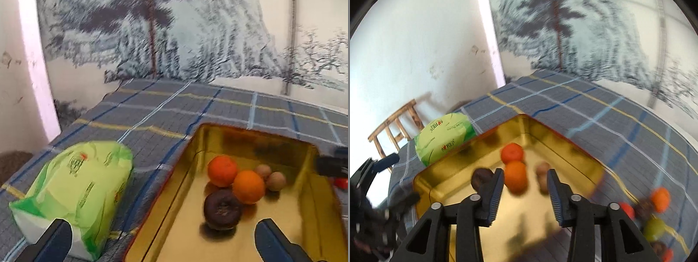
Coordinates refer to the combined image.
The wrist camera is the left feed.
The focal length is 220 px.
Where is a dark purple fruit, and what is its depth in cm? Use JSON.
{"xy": [223, 208], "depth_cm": 20.5}
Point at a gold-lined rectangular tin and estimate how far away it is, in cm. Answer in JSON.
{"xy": [161, 228], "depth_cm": 21.8}
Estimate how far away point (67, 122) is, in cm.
96.2
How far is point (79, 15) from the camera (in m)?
0.658
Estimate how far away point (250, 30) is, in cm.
60.9
